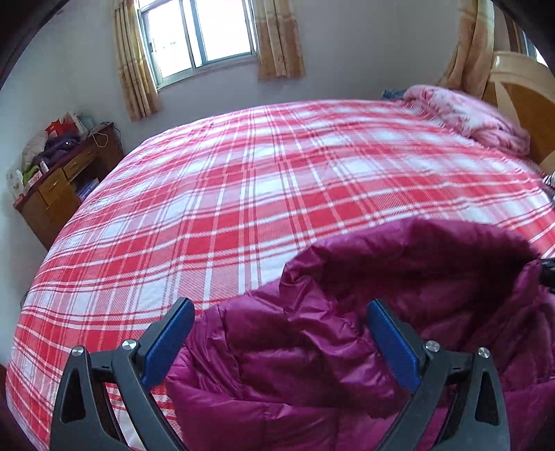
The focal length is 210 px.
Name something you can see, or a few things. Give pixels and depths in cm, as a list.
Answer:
- plaid bed (243, 194): 33.6 cm

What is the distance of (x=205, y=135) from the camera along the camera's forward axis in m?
0.67

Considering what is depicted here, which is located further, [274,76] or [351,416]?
[274,76]

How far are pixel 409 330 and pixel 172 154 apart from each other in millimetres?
714

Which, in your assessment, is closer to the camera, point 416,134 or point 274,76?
point 416,134

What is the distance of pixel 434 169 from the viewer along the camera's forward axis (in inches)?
13.06

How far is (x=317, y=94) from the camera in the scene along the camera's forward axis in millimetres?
1498

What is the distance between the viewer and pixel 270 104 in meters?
1.57

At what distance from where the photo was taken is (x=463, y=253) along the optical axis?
0.12 meters

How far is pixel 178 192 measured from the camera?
0.38 meters

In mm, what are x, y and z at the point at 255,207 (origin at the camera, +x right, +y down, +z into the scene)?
(-35, -45, 306)

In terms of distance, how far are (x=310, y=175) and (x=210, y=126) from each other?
0.64 m

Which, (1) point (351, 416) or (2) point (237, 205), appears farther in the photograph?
(2) point (237, 205)

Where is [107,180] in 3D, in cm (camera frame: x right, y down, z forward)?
(-66.1, -22.4, 59.8)

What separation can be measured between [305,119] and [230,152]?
12.37 inches

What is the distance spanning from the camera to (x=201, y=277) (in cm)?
22.9

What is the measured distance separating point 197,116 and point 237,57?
650 mm

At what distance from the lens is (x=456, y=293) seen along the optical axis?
12.3 centimetres
